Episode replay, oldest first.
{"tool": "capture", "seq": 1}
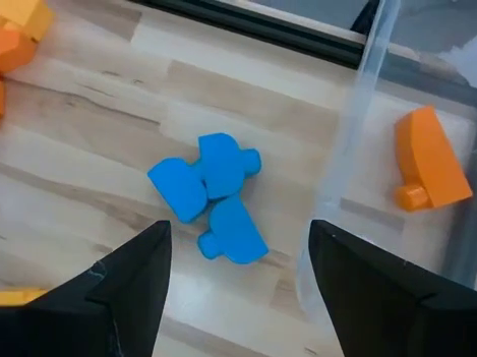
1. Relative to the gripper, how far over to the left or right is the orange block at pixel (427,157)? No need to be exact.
19 cm right.
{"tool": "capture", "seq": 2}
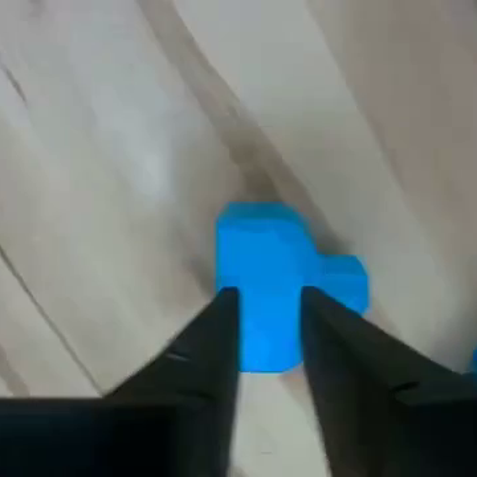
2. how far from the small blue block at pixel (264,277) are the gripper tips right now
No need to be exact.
~3 cm.
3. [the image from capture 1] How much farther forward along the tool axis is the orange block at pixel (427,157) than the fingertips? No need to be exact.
~21 cm.
